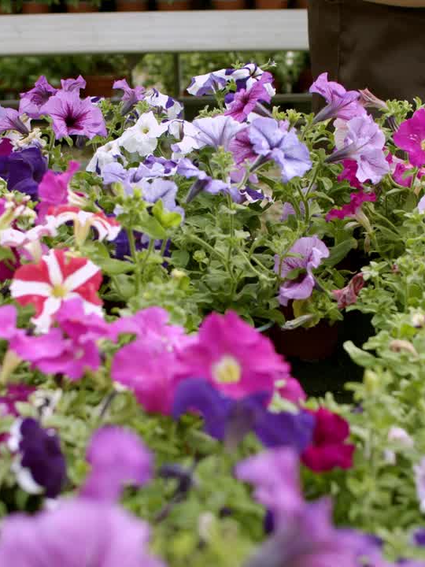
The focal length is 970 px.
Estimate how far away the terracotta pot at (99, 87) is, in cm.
460.5
